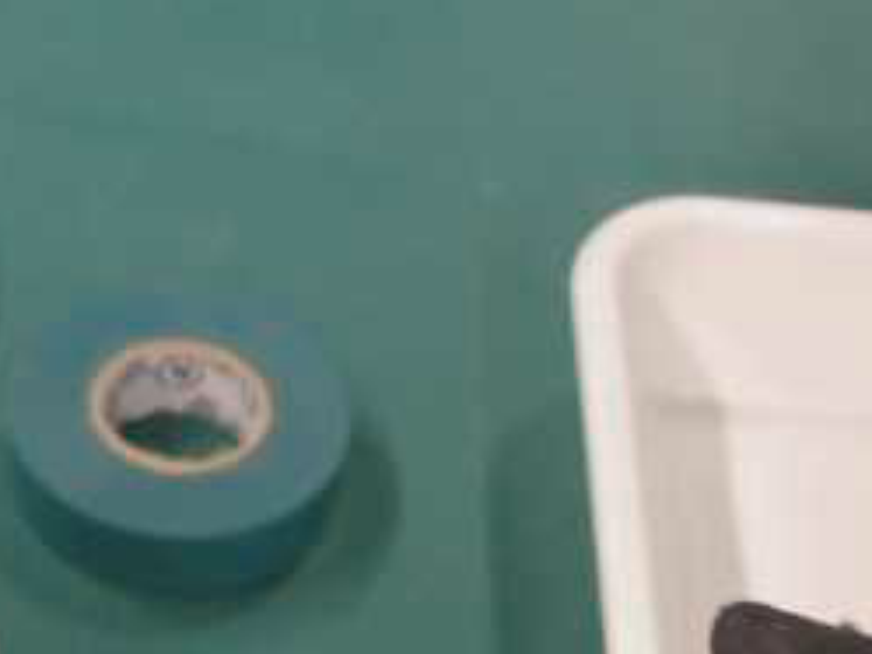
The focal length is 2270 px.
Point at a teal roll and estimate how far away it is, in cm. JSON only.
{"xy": [176, 424], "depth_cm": 47.9}
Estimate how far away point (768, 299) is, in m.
0.495
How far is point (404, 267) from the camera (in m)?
0.526
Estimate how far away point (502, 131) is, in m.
0.565
